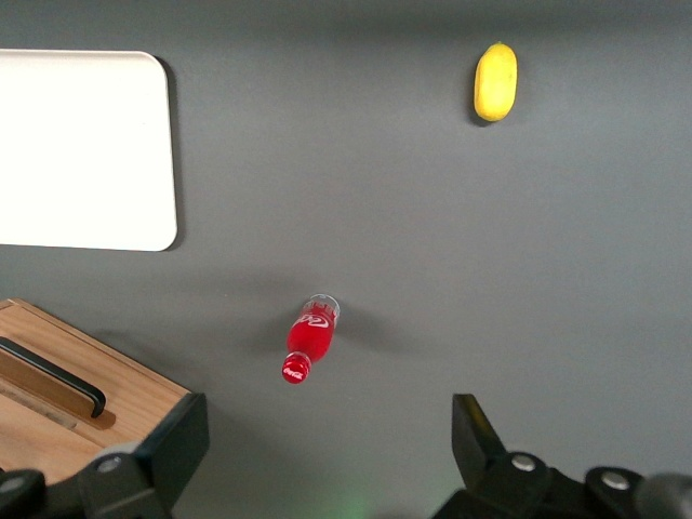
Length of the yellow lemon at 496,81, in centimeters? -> 9.2 centimeters
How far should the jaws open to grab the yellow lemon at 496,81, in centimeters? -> 5.0 centimeters
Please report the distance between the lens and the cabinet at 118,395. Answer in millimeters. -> 584 millimeters
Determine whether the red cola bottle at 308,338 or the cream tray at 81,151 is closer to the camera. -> The red cola bottle
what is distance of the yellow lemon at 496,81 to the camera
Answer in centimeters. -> 48.7 centimeters
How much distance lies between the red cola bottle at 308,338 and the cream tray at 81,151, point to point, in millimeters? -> 426 millimeters
